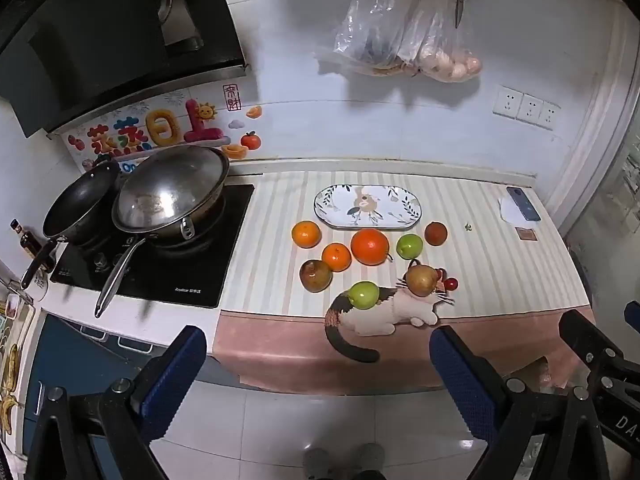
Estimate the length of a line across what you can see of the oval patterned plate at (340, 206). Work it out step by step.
Real size ≈ 28.0 cm
Opposite edges: (313, 206), (420, 207)
Size in pixels = √((420 - 313)² + (207 - 206)²) = 107 px
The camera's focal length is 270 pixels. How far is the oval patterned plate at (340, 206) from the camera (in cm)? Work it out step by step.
Distance = focal length · real size / size in pixels = 270 · 28.0 / 107 = 70.7 cm
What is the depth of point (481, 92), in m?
0.55
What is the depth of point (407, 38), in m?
0.41
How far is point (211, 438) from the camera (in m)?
0.96
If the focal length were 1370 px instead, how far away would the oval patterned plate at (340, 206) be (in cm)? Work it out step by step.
Distance = focal length · real size / size in pixels = 1370 · 28.0 / 107 = 358.5 cm
